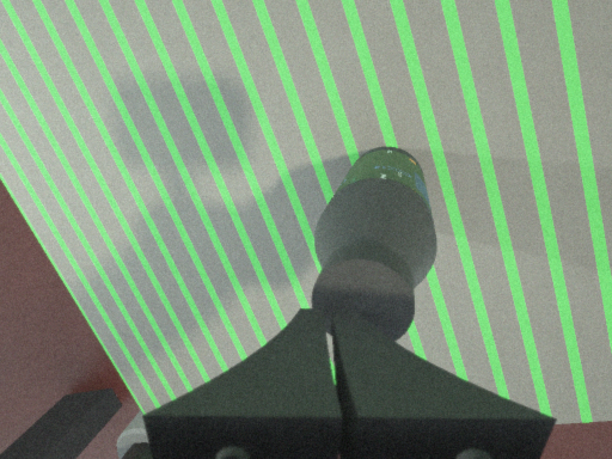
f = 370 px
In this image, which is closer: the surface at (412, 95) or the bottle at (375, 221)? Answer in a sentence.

The bottle at (375, 221) is nearer the lens.

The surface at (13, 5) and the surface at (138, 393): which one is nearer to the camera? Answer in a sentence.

The nearer one is the surface at (13, 5).

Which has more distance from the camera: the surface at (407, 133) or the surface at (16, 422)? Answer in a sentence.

The surface at (16, 422) sits farther back.

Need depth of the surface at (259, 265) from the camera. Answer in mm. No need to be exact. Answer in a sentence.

I'd estimate 284 millimetres.

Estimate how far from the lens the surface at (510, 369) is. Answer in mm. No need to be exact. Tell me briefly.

Looks like 264 millimetres.

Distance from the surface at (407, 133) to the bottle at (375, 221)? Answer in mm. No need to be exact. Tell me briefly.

roughly 121 millimetres

